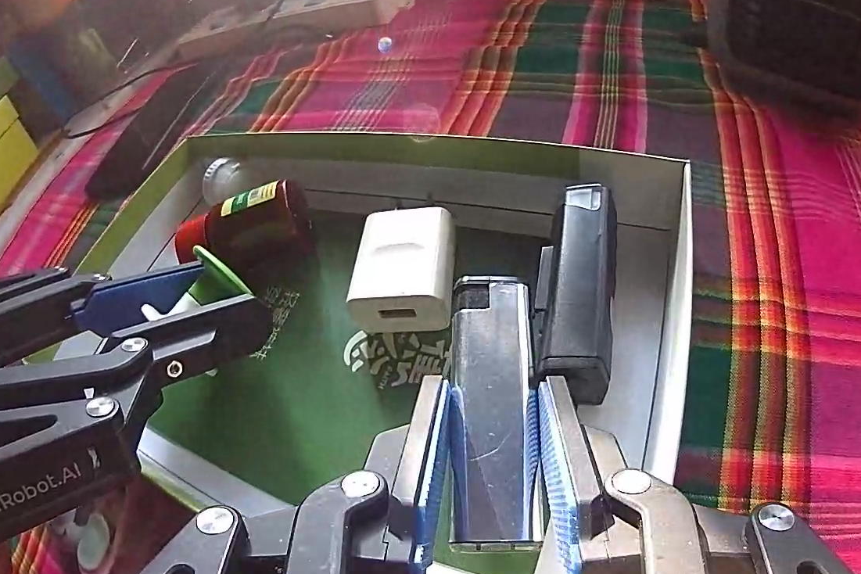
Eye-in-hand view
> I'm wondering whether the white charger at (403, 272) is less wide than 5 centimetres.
yes
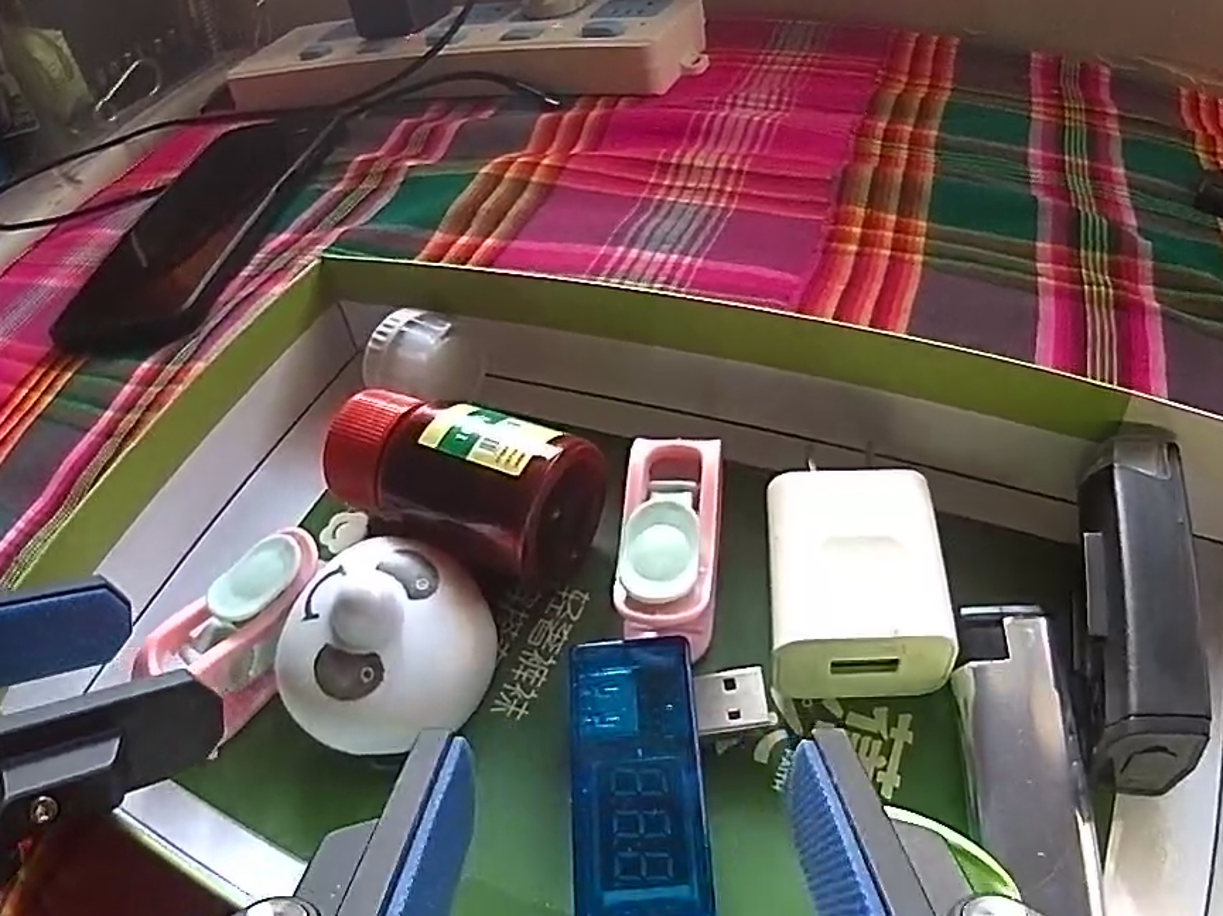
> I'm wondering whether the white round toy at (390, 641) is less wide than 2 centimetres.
no
